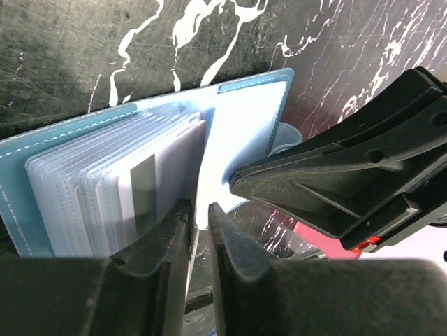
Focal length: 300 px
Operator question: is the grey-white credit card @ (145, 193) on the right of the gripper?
No.

